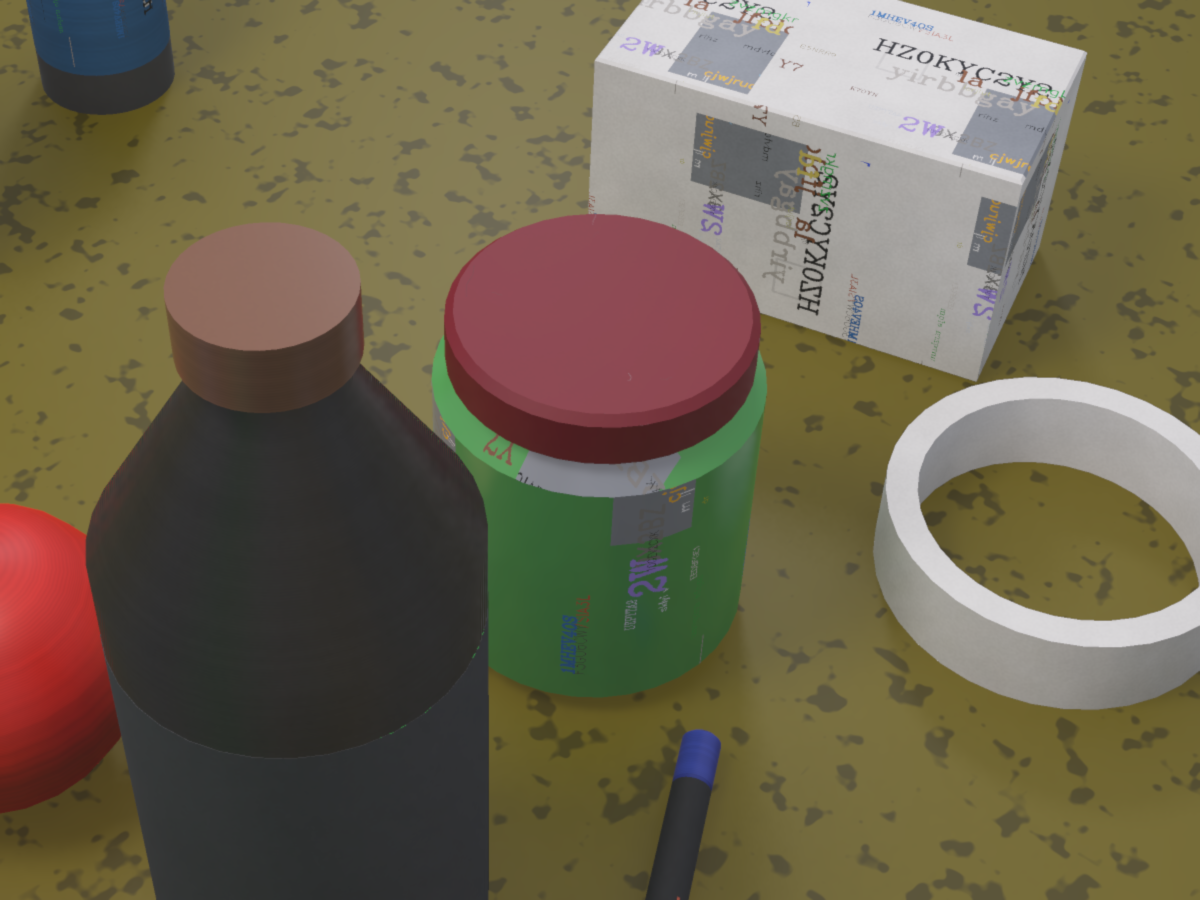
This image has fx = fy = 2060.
Tell me the distance between the camera and the box located at (842, 159). In millimeters, please.
Answer:
548 mm
From the bottle located at (294, 601), how far is the box located at (842, 159)? In millimeters, please.
Answer:
266 mm
What distance is the bottle located at (294, 601) from the camera at? In millimeters, please.
Answer:
329 mm
Say the depth of the jar located at (605, 445). In millimeters, please.
Answer:
433 mm
What distance separates the point at (1010, 668) from the jar located at (605, 445)? In millimeters, please.
Answer:
127 mm
Can you tell how far the point at (1010, 668) is from the camera? In millimeters, please.
Answer:
495 mm
At what distance from the camera does the point at (542, 273) appear? In millimeters, please.
Answer:
459 mm
The point at (1069, 540) closer than the point at (1058, 175)? (yes/no)
Answer:
yes
